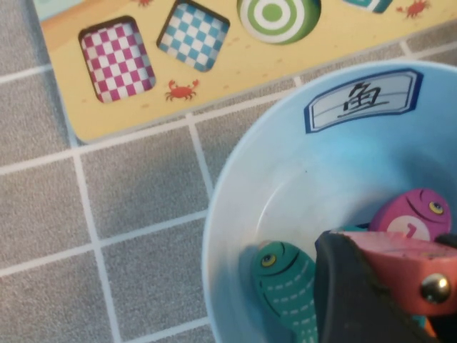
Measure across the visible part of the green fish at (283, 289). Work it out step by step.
Physical size ~ 2.8 cm
Edge pixels: (282, 241), (285, 326)
Size in pixels = sqrt((285 - 282)**2 + (326 - 241)**2) = 85 px
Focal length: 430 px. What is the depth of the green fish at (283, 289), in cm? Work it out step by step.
Distance = focal length * physical size / size in pixels = 430 * 2.8 / 85 = 14.2 cm
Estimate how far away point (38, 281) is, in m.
0.165
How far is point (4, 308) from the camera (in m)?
0.163
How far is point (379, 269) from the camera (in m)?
0.101
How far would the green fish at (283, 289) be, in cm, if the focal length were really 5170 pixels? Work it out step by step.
Distance = focal length * physical size / size in pixels = 5170 * 2.8 / 85 = 170.3 cm
